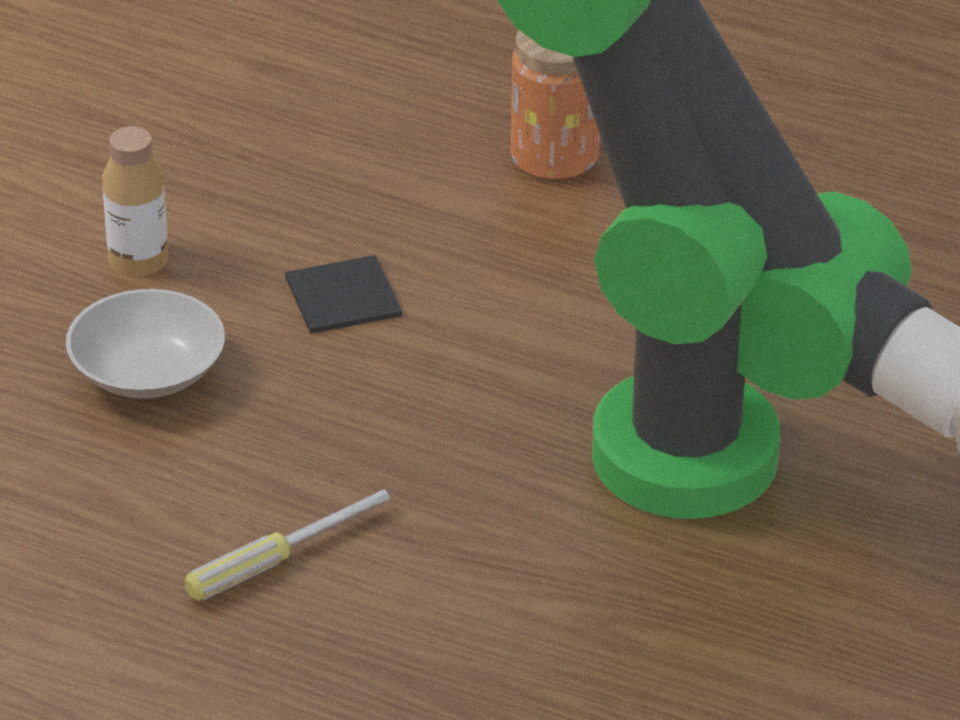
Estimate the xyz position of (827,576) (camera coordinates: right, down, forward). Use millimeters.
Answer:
(230, 143, 2449)

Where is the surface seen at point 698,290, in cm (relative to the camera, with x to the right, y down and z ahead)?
(14.0, -4.4, 236.8)

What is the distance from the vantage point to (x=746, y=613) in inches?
95.31

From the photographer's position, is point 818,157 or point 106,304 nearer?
point 106,304

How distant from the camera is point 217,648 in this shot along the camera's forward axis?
2.393 m

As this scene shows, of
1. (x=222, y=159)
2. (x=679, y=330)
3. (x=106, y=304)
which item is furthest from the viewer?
(x=222, y=159)

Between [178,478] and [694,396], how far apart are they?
35.8 cm

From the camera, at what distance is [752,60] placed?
2906mm

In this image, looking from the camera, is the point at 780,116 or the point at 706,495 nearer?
the point at 706,495

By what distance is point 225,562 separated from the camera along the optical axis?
242.7 cm

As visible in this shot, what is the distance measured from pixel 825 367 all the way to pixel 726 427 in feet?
0.316

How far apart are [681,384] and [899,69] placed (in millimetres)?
548

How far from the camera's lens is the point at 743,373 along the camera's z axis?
2458 mm

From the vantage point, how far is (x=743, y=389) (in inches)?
98.05

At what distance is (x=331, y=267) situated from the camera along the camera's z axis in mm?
2692

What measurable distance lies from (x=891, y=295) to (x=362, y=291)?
437mm

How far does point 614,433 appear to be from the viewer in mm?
2505
